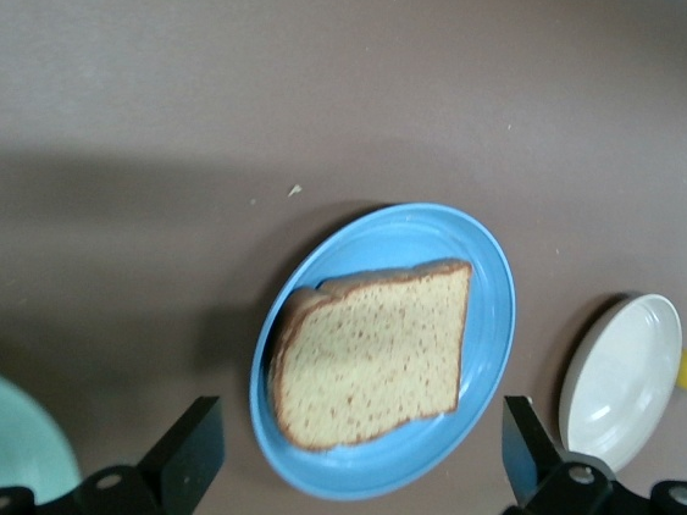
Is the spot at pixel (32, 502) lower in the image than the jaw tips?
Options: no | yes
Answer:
yes
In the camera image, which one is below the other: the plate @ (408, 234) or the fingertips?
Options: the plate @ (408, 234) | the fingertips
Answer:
the fingertips
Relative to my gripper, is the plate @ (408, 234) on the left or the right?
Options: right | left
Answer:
right
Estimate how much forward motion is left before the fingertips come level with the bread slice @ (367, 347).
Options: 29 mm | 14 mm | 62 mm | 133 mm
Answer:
133 mm
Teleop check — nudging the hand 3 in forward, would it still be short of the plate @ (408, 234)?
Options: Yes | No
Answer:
Yes
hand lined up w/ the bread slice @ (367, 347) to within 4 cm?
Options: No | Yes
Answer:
Yes
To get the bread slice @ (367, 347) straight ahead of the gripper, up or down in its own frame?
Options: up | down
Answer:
down
